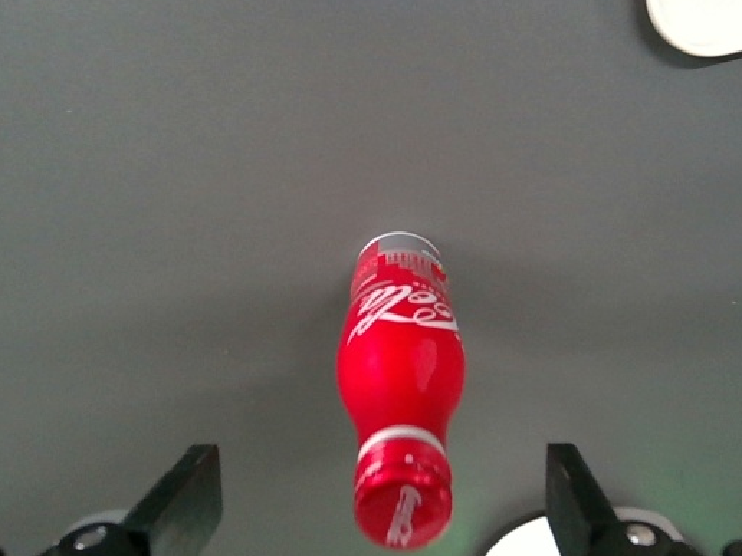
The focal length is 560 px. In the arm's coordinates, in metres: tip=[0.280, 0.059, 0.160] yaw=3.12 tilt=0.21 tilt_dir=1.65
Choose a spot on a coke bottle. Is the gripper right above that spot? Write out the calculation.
Coke bottle: at (400, 352)
Spot straight below the gripper: (377, 453)
Offset right in the image ~ 0.006 m
Offset up in the image ~ 0.010 m
Image right, in the arm's axes = (cos(yaw), sin(yaw)) = (cos(3.12), sin(3.12)) = (-1.000, 0.022)
Image up, in the arm's axes = (-sin(yaw), cos(yaw)) = (-0.022, -1.000)
Move = offset right * image right + offset up * image up = 0.006 * (-1.000, 0.022) + 0.010 * (-0.022, -1.000) = (-0.006, -0.010) m
Target = tip + move = (0.280, 0.059) + (-0.006, -0.010) = (0.274, 0.049) m
Length of the move = sqrt((-0.006)**2 + (-0.010)**2) = 0.012 m
Lined up (within 0.02 m)? 0.012 < 0.02, so yes
